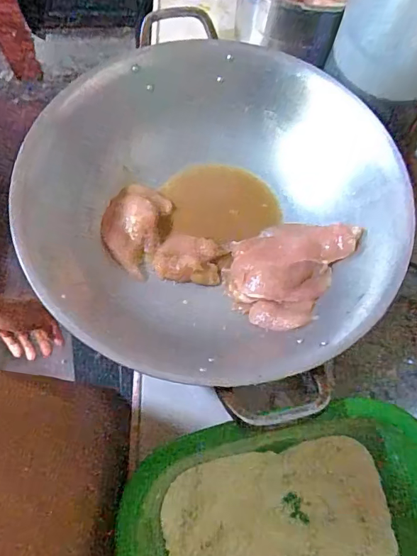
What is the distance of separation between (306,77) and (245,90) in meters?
0.08

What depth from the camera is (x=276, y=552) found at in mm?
475

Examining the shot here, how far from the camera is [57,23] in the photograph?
147.9 centimetres

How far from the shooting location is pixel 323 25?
0.58m

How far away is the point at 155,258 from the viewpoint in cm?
57.4

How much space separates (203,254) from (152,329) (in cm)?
13.2

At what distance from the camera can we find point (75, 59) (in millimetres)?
1587

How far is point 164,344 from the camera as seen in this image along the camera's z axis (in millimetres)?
468

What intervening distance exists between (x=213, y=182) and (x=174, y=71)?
152 mm

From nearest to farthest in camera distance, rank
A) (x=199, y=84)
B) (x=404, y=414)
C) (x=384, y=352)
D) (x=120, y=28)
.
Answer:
(x=404, y=414)
(x=384, y=352)
(x=199, y=84)
(x=120, y=28)

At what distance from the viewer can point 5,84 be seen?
1.75m

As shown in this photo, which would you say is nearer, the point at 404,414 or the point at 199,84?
the point at 404,414

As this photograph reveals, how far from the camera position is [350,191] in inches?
21.84

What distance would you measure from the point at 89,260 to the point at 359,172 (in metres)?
0.34

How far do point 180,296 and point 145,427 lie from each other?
16.3cm

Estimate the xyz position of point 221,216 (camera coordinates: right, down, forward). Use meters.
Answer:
(0.018, -0.085, 0.616)

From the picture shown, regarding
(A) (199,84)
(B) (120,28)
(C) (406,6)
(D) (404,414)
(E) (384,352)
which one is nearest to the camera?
(D) (404,414)

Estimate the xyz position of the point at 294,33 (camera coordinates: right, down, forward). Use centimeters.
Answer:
(11.9, -33.8, 61.7)

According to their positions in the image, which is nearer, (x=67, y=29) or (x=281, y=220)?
(x=281, y=220)

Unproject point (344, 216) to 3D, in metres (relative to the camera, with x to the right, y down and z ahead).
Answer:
(0.170, -0.077, 0.557)

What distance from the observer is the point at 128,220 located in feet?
1.90

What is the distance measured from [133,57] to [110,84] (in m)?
0.04

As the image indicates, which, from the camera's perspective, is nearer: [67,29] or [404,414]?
[404,414]
